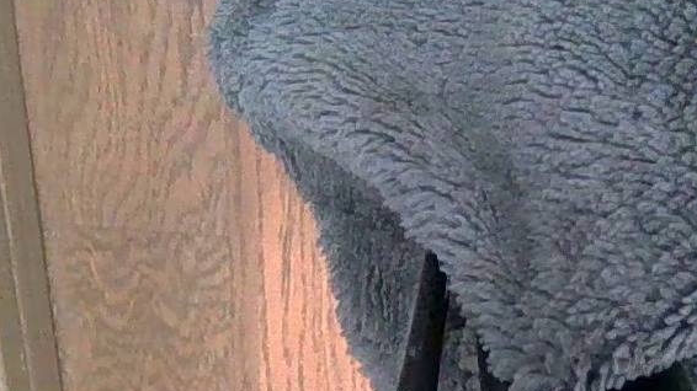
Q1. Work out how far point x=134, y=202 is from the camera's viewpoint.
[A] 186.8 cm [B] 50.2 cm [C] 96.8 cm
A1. B

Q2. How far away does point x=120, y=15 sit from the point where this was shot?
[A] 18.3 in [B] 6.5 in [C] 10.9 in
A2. A

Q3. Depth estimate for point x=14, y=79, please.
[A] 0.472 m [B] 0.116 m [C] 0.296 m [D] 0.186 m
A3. A

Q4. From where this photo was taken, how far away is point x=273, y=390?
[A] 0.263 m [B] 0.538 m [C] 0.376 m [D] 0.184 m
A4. B

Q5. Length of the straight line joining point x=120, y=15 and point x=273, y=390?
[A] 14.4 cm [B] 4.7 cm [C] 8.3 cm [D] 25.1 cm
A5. D

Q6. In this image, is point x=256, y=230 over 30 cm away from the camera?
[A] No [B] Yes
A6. B

